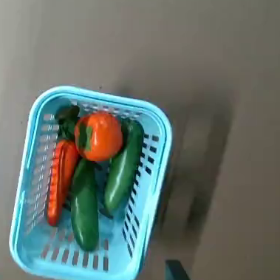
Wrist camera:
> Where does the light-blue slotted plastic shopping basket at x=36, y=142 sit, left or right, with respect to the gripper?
left
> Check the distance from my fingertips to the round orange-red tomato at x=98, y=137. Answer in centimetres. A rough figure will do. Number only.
32
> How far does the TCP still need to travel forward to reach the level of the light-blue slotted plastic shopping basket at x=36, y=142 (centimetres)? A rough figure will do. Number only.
26
